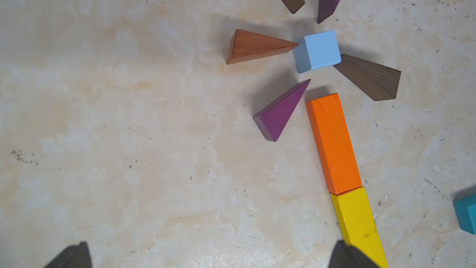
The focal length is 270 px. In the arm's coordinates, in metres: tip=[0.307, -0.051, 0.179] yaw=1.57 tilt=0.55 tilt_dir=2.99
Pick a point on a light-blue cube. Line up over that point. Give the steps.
Light-blue cube: pixel (318, 51)
Spot straight below the gripper: (187, 171)
Error right in the image: about 0.119 m
Error up in the image: about 0.103 m
Image right, in the arm's axes = (cos(yaw), sin(yaw)) = (cos(1.57), sin(1.57)) = (0.001, 1.000)
Image up, in the arm's axes = (-sin(yaw), cos(yaw)) = (-1.000, 0.001)
Move = error right * image right + error up * image up = 0.119 * (0.001, 1.000) + 0.103 * (-1.000, 0.001) = (-0.103, 0.119) m
Target = tip + move = (0.307, -0.051) + (-0.103, 0.119) = (0.204, 0.068) m
Distance to move = sqrt((-0.103)^2 + 0.119^2) = 0.157 m
Already lined up (within 0.02 m)? 0.157 >= 0.02, so no
